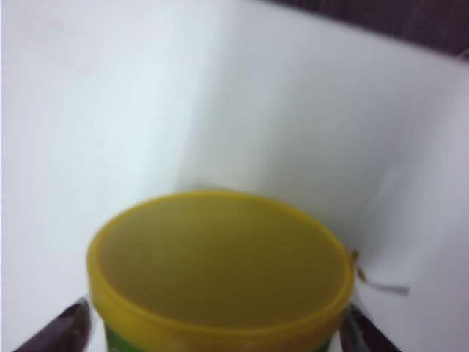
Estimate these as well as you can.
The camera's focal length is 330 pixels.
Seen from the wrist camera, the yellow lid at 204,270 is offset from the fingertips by 0.1 cm left.
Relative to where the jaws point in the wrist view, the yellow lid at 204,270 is 0.9 cm up.
